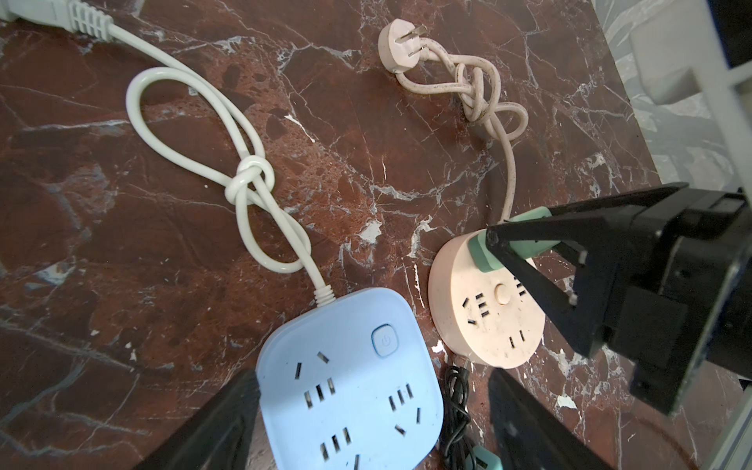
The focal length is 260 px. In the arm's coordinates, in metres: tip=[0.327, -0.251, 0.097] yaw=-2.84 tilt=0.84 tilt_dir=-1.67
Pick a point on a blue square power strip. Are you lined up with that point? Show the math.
Blue square power strip: pixel (353, 405)
Spot straight below the gripper: (329, 363)
Gap right in the picture ≈ 0.014 m
Gap up in the picture ≈ -0.021 m
Picture right, in the arm's axes = (cos(yaw), sin(yaw)) = (cos(-2.84), sin(-2.84)) = (-0.955, -0.297)
Picture up, in the arm's axes = (-sin(yaw), cos(yaw)) = (0.297, -0.955)
Move = gap right × picture right + gap up × picture up = 0.014 × (-0.955, -0.297) + (-0.021) × (0.297, -0.955) = (-0.020, 0.016) m
New position = tip + move = (0.327, -0.251) + (-0.020, 0.016) = (0.307, -0.235) m
Length of the move = √((-0.020)² + 0.016²) = 0.026 m
Lined up (within 0.02 m)? 0.026 ≥ 0.02, so no
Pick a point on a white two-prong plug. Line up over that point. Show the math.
White two-prong plug: pixel (400, 46)
Spot straight below the gripper: (329, 363)
Gap right in the picture ≈ 0.048 m
Gap up in the picture ≈ 0.227 m
Picture right, in the arm's axes = (cos(yaw), sin(yaw)) = (cos(-2.84), sin(-2.84)) = (-0.955, -0.297)
Picture up, in the arm's axes = (-sin(yaw), cos(yaw)) = (0.297, -0.955)
Move = gap right × picture right + gap up × picture up = 0.048 × (-0.955, -0.297) + 0.227 × (0.297, -0.955) = (0.022, -0.231) m
New position = tip + move = (0.327, -0.251) + (0.022, -0.231) = (0.349, -0.482) m
Length of the move = √(0.022² + (-0.231)²) = 0.232 m
Lined up already (within 0.02 m)? 0.232 ≥ 0.02, so no
